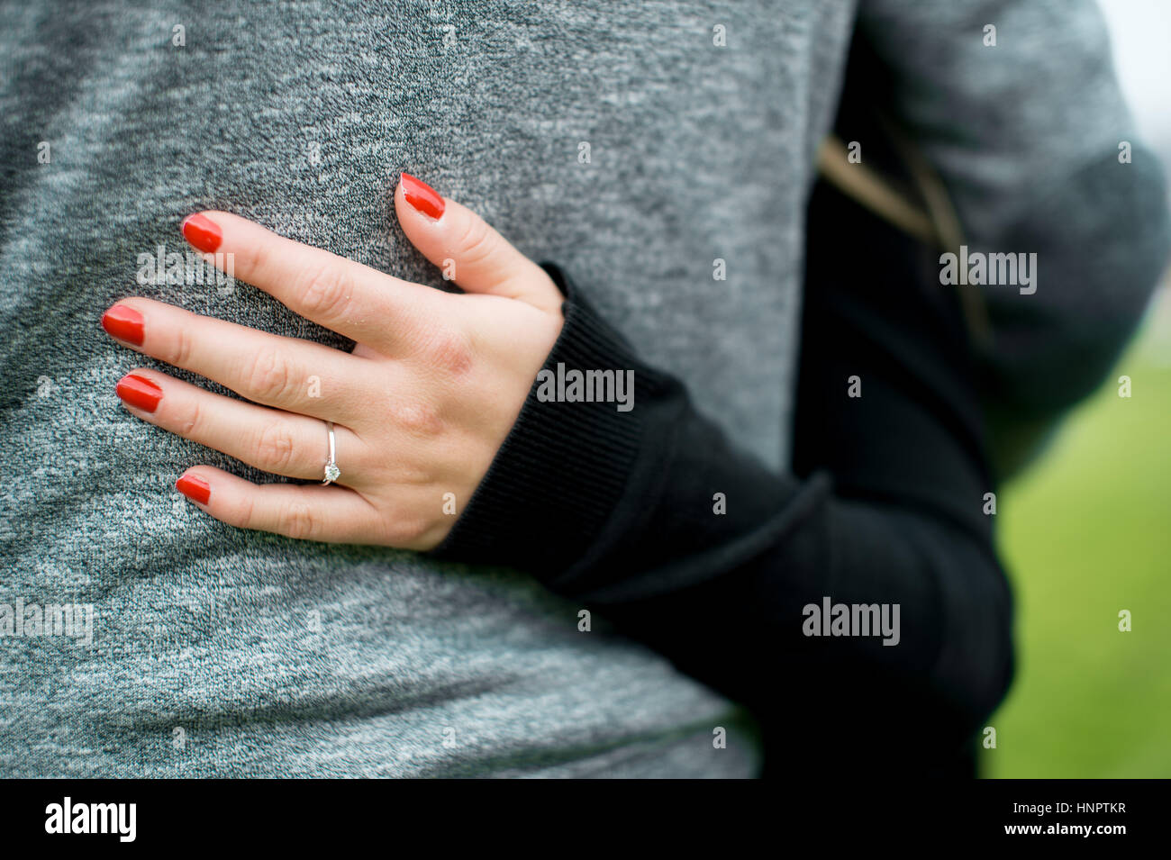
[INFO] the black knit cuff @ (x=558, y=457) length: 4.0 inches
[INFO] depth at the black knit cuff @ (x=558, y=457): 14.9 inches
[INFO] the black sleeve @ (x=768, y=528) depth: 16.6 inches
